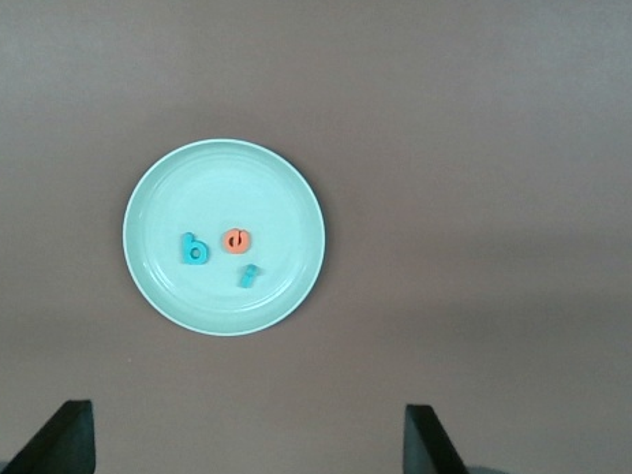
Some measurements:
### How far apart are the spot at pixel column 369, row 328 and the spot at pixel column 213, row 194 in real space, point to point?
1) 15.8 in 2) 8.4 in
2)

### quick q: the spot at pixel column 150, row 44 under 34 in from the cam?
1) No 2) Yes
2)

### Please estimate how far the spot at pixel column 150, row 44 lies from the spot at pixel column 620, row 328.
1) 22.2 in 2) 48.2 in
1)

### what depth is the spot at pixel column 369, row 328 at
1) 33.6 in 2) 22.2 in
2)

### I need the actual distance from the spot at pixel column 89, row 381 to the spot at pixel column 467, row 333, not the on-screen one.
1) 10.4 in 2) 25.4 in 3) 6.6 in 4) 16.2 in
4)

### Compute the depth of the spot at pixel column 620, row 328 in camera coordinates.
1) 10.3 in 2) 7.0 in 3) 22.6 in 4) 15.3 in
3)

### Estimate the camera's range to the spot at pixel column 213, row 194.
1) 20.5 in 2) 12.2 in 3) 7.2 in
1)

